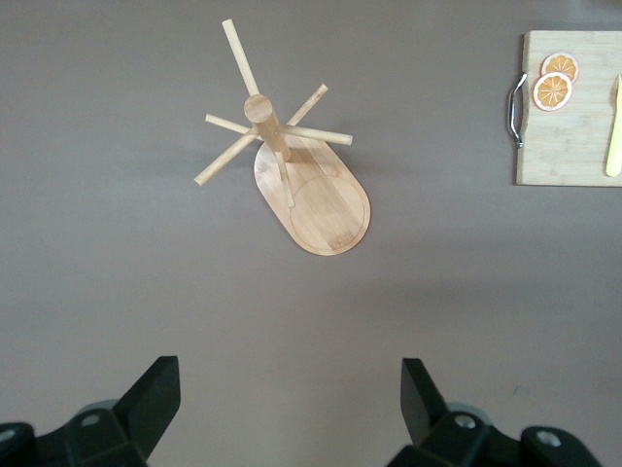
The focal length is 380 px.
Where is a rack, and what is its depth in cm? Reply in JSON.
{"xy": [311, 186], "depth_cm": 60.5}
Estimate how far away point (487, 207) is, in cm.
62.0
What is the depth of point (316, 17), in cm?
59.4
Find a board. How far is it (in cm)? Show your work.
Pixel: (572, 126)
Edge pixels: (564, 31), (564, 186)
Size in the image = 186 - 31 = 155 px
Real size ~ 24.0 cm
Distance from the camera = focal length * real size / size in the image = 380 * 24.0 / 155 = 58.8 cm
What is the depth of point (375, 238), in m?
0.623
